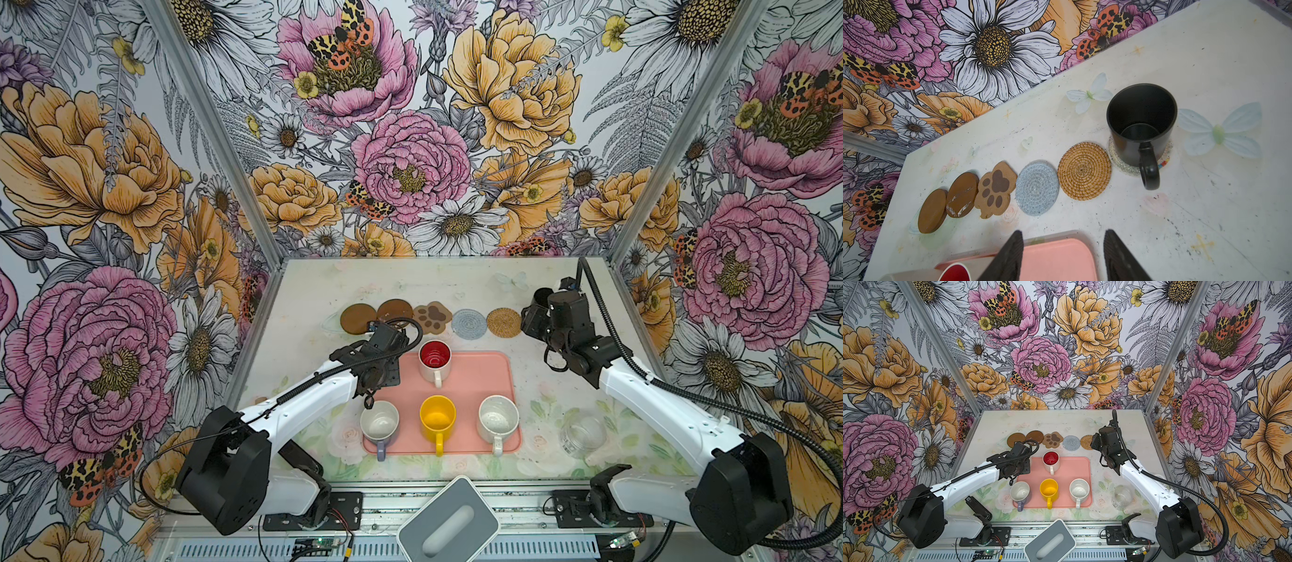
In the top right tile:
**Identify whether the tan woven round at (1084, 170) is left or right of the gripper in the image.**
right

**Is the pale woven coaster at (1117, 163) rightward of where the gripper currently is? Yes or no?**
Yes.

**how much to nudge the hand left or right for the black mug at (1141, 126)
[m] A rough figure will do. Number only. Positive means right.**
0.14

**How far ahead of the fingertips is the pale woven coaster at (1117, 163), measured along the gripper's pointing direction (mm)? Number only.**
178

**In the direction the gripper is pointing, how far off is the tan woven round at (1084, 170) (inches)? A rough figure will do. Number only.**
8

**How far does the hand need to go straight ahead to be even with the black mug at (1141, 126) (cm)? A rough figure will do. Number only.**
20

